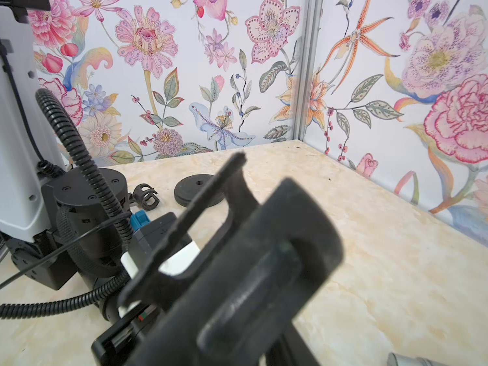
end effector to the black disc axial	370mm
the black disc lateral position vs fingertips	left 72mm
